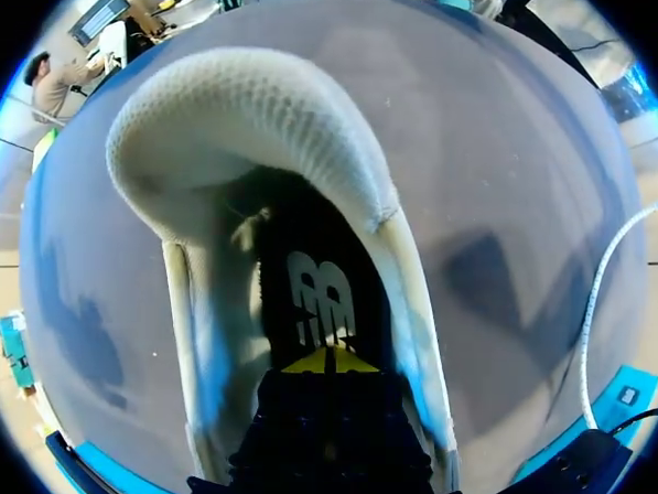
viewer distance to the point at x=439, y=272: 13 cm
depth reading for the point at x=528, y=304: 13 cm
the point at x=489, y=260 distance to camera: 13 cm
